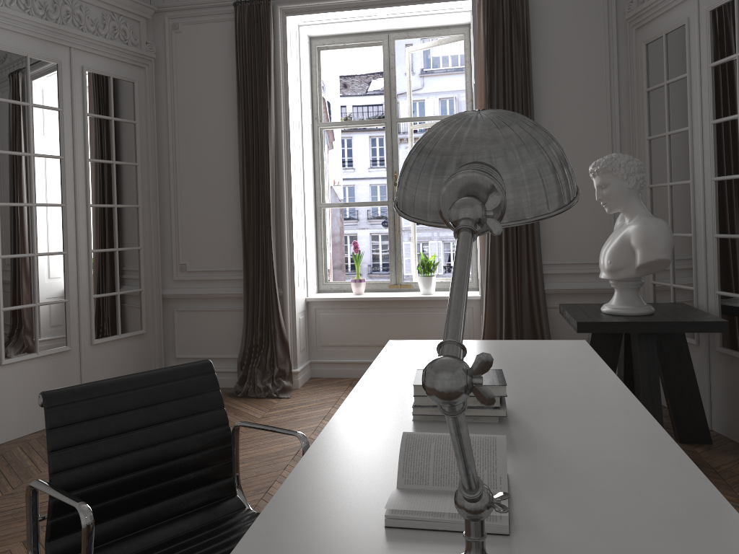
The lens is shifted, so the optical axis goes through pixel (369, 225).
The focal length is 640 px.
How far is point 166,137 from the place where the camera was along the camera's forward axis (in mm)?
5336

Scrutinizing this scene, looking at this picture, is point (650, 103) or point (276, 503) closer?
point (276, 503)

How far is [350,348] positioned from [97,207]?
2313mm

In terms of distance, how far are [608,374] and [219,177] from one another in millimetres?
3776

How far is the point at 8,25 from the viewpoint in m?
4.10

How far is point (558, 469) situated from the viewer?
141cm

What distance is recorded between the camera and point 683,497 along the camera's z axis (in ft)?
4.13

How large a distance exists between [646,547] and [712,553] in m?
0.10

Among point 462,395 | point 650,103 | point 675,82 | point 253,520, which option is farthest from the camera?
point 650,103

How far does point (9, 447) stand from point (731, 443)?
14.0 ft

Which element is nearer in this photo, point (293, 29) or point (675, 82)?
point (675, 82)

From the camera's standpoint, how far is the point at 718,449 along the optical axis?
11.6 ft

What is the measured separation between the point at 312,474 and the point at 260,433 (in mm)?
2768

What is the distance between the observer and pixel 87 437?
1578 millimetres

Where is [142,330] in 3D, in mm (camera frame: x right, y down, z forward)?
(-1803, 839, 5069)

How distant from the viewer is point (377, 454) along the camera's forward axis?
1542 millimetres

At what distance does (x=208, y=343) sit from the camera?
5.28 metres

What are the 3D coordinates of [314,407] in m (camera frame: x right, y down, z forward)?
(-0.40, 1.31, 4.57)

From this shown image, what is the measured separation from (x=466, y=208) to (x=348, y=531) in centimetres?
82

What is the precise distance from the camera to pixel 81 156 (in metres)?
4.60

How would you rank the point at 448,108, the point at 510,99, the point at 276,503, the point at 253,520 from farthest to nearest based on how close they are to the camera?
1. the point at 448,108
2. the point at 510,99
3. the point at 253,520
4. the point at 276,503

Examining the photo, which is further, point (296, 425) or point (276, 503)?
point (296, 425)

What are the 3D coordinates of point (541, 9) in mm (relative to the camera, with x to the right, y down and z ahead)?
(1299, -1627, 4815)
